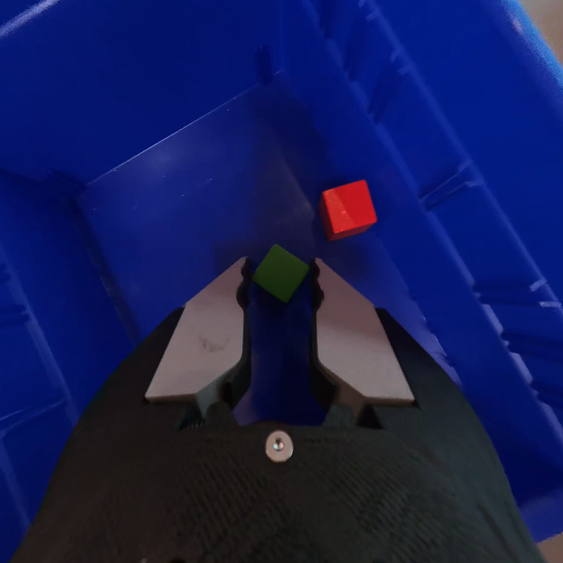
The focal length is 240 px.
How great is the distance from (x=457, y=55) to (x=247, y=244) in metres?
0.13

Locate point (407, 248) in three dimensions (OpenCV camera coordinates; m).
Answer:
(0.070, -0.019, 0.132)

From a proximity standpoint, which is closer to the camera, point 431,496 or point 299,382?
point 431,496

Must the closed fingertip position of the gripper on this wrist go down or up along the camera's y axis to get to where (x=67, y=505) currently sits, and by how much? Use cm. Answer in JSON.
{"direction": "down", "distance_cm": 5.7}

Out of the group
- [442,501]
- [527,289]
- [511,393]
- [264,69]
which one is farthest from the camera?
[264,69]

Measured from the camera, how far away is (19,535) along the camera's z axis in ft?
0.28

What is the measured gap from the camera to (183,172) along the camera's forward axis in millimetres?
166

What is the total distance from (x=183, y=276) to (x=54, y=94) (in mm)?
111

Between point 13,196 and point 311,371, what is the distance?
19.2 cm

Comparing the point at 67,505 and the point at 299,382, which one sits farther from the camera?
the point at 299,382

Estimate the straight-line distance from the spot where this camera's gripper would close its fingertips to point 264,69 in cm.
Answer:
12.5

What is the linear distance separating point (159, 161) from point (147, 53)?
5.9 cm

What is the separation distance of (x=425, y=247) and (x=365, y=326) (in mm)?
62

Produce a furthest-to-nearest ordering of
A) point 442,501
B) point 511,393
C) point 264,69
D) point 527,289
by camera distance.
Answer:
point 264,69 → point 511,393 → point 527,289 → point 442,501

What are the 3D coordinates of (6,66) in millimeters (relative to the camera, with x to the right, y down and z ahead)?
(-120, -94, 103)

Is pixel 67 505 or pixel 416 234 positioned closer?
pixel 67 505

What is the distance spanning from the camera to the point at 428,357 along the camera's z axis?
74 millimetres

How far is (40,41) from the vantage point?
10.1 centimetres

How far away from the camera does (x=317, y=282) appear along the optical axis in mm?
111

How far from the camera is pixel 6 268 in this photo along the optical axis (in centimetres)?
11.9

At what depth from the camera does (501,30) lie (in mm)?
58

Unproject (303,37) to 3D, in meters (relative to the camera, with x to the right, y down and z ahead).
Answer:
(0.012, -0.130, 0.126)

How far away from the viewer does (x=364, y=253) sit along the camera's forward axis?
15.5 cm

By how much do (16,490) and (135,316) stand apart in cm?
9.4

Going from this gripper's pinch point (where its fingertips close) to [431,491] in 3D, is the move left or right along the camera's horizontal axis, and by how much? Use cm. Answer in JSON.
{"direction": "right", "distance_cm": 2.8}

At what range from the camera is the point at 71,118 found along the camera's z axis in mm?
132

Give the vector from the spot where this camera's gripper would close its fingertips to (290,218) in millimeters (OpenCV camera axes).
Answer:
(6, -28, 7)
